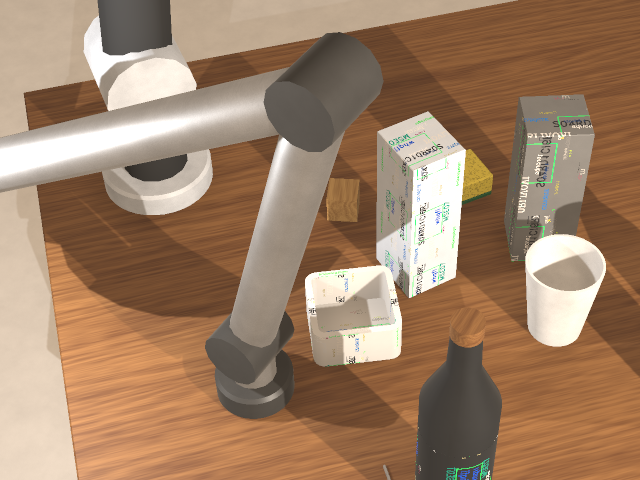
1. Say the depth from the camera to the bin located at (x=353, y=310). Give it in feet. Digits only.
4.5
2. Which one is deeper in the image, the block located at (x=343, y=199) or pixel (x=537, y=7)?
pixel (x=537, y=7)
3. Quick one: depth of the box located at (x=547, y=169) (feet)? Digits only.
4.3
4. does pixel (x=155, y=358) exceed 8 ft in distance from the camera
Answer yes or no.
no
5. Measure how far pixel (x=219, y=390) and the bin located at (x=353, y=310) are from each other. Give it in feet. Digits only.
0.7
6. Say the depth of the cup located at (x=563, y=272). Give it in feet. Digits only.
4.4
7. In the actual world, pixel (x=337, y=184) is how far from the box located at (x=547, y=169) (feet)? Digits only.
0.9
